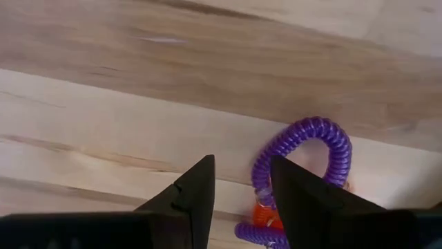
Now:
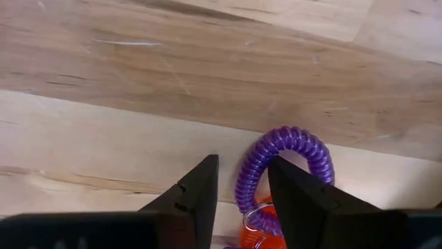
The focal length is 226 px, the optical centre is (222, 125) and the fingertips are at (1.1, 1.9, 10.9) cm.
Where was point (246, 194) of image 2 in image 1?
[261, 176]
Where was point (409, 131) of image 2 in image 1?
[419, 124]
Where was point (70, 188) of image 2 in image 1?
[105, 164]
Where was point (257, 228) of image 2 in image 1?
[268, 207]
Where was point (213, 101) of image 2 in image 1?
[233, 92]
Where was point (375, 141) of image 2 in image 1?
[384, 132]
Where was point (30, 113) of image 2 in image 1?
[74, 98]
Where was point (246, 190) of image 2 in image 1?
[262, 172]
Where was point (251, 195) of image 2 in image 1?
[266, 179]
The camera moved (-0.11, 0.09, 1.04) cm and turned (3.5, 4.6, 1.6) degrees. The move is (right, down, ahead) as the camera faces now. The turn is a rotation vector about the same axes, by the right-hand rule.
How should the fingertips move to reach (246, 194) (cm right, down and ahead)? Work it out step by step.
Match in image 1: (261, 176)
Lens distortion: small
With the camera's turn undone = (261, 176) rotated by (-3.5, -4.6, -1.6) degrees = (245, 189)
Shift in y = 189 - 194 = -5 px, too small to triangulate
Depth ≈ 11.0 cm
Right of the camera = (x - centre x) * depth / focal length = (246 - 222) * 11.0 / 226 = 1.2 cm
Down from the camera = (y - centre y) * depth / focal length = (194 - 125) * 11.0 / 226 = 3.4 cm
Offset = (right, down, depth) - fingertips = (1.2, 3.4, 11.0) - (1.1, 1.9, 10.9) = (0.1, 1.5, 0.1) cm
Between the fingers? maybe
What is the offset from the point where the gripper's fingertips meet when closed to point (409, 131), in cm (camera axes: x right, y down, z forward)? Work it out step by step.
Match in image 1: (419, 124)
Lens distortion: small
With the camera's turn undone = (419, 124) rotated by (-3.5, -4.6, -1.6) degrees = (389, 133)
Shift in x = 389 - 409 = -20 px
Pixels from centre = 389 - 222 = 167 px
Depth = (focal length * move right - pixels from centre * move ahead) / shift = (226 * (-0.11) - 167 * 1.04) / (-20) = (-24.86 - 173.68) / (-20) = -198.54 / (-20) = 9.9 cm
Right of the camera ≈ 8.4 cm
Down from the camera ≈ 0.3 cm
Offset = (right, down, depth) - fingertips = (8.4, 0.3, 9.9) - (1.1, 1.9, 10.9) = (7.3, -1.6, -1.0) cm
Between the fingers? no
